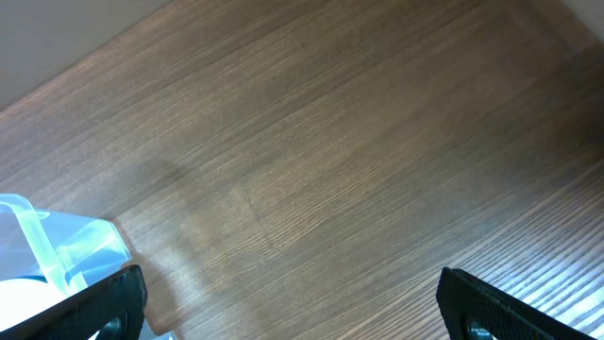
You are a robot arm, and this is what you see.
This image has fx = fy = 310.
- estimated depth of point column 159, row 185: 0.404 m
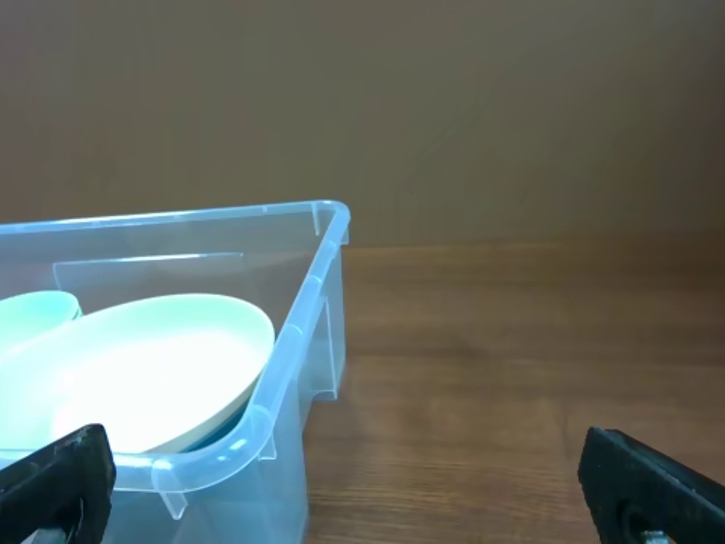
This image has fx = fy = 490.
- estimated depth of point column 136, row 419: 0.347 m
